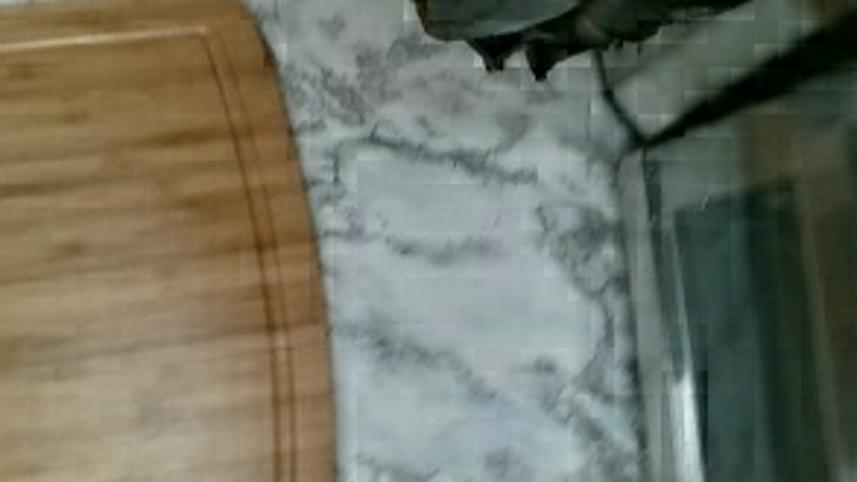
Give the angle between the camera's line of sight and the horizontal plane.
around 77°
